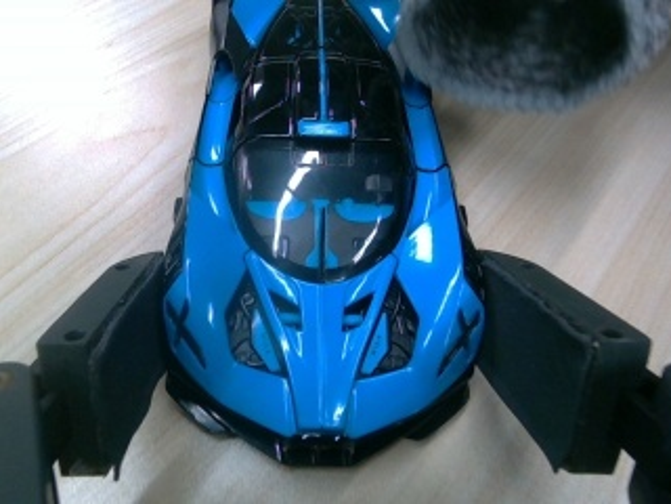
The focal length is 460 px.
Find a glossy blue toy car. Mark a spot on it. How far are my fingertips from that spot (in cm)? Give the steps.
Where the fingertips would meet: at (313, 282), depth ≈ 11.4 cm
Glossy blue toy car: at (326, 311), depth ≈ 8.1 cm
Forward = object depth - fingertip depth = 8.1 - 11.4 = -3.3 cm
Right of the fingertips ≈ -0.1 cm
Down from the fingertips ≈ 0.3 cm
Straight-line distance = √(forward² + right² + down²) = √((-3.3)² + (-0.1)² + 0.3²) = 3.3 cm
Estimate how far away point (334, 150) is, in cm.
9.2
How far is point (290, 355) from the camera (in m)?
0.08
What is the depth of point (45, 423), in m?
0.06
